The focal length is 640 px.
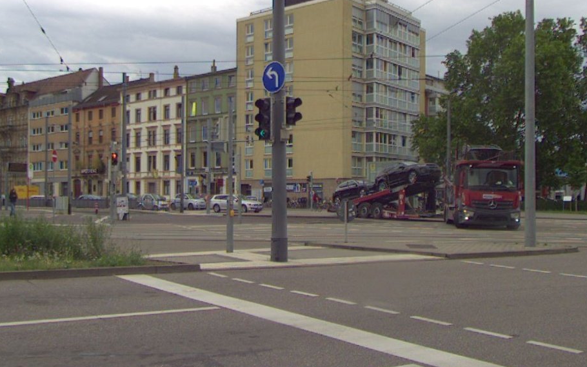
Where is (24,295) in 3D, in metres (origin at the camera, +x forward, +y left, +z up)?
(7.60, 3.37, -1.35)

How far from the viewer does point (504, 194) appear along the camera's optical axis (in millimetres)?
28492

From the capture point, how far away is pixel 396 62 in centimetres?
8077

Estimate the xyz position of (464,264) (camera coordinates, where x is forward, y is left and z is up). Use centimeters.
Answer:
(1270, -325, -149)

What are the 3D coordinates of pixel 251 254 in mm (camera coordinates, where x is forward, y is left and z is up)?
(13059, 894, -1403)

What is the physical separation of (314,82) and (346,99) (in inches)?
159

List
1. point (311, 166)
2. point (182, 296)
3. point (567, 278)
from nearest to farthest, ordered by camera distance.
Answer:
point (182, 296)
point (567, 278)
point (311, 166)

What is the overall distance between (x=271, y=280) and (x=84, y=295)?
3.03 meters

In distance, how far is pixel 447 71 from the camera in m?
74.2

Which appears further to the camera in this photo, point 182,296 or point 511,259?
point 511,259

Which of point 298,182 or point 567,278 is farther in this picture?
point 298,182

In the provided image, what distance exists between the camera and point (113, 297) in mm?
7777

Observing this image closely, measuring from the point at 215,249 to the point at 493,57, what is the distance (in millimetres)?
65516

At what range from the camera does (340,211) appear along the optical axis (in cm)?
1740

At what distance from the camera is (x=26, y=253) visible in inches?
399

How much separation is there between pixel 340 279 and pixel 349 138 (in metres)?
63.4

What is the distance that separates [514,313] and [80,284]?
222 inches

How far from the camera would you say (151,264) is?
411 inches

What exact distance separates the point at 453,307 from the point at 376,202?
3299 cm

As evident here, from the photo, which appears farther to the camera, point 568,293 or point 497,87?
point 497,87

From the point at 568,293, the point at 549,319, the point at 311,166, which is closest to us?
the point at 549,319

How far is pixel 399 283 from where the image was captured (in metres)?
9.85

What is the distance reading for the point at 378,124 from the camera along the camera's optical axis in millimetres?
75054
